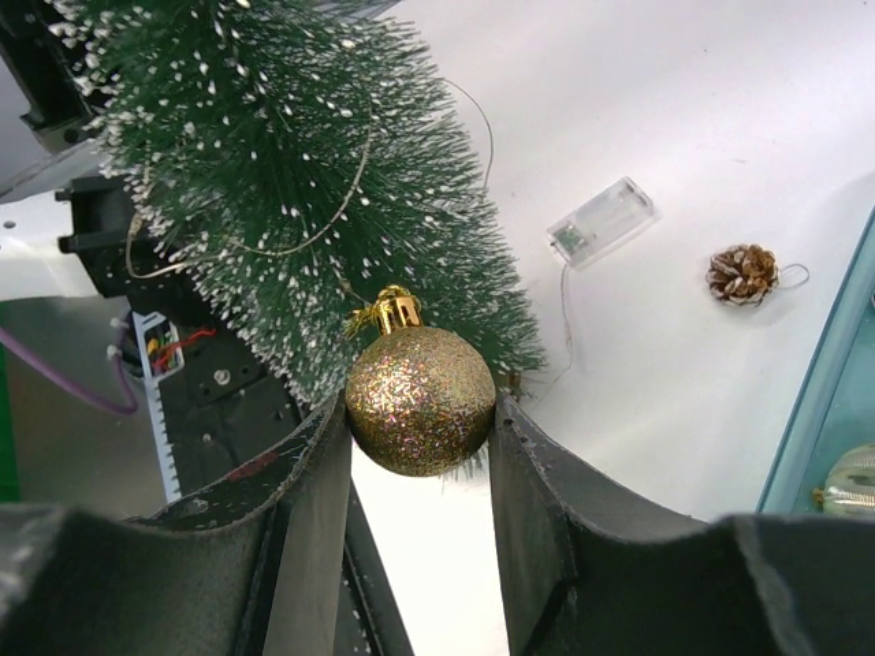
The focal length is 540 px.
Roughly where is the tree relative to the camera, in millimetres? Use x right, y forward, z up for the axes and give x, y, z. -> (-39, 140, 50)
xyz of the pine cone relative to the camera, in millimetres, axes x right, y forward, z up. -> (205, 356, 39)
xyz of the gold glitter ball relative to the camera, in millimetres, axes x right, y forward, z up. -> (-4, 123, -13)
